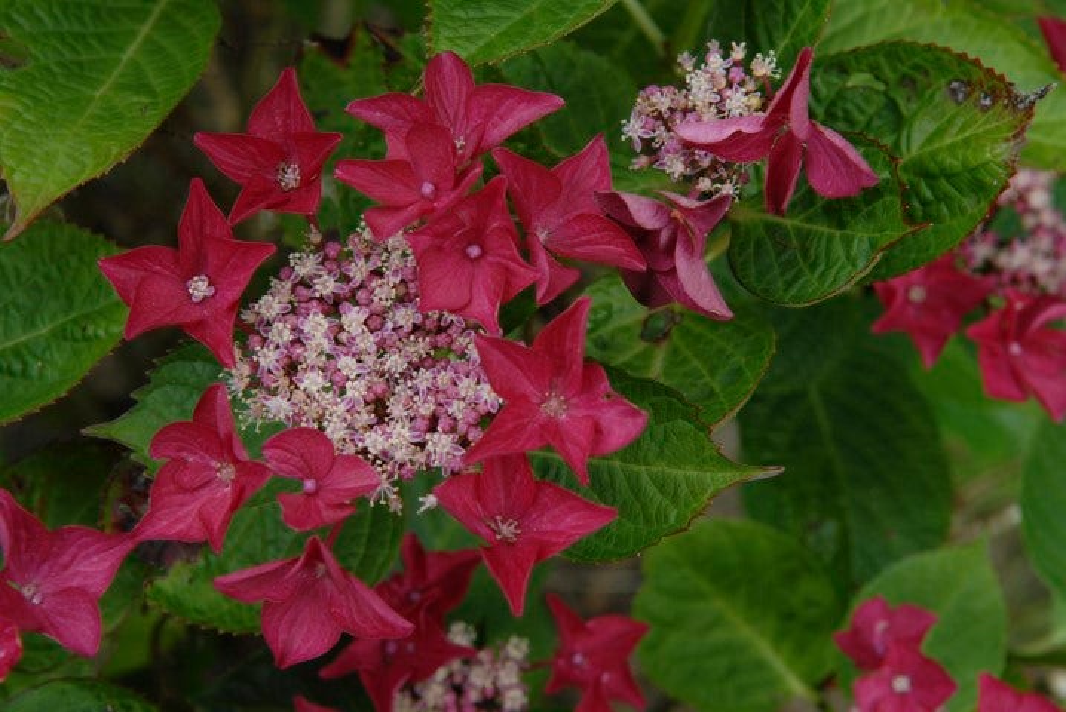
[request] What is the direct line distance between the four-petaled pink flower at x=459, y=107 and the green leaf at x=847, y=445, in centimeters? No need to be exact. Tell me briefly.
[reply] Just about 25 cm.
[request] Length of the straight line joining point x=551, y=68 and point x=924, y=184, in centimeters? No need to be exact. Tell me briefly.
[reply] Looks like 10 cm.
[request] Answer this for the image: the four-petaled pink flower at x=459, y=107 closer to the camera than the green leaf at x=847, y=445?
[reply] Yes
[request] what depth is point x=924, y=184 at
Measure in centimeters. No need to be exact. Tell me briefly.
[reply] 43 cm or so.
[request] Tell me the distance between the camera and point x=551, y=68. Measure in centimeters. No need to be exact. Tell me briefly.
[reply] Roughly 47 cm.
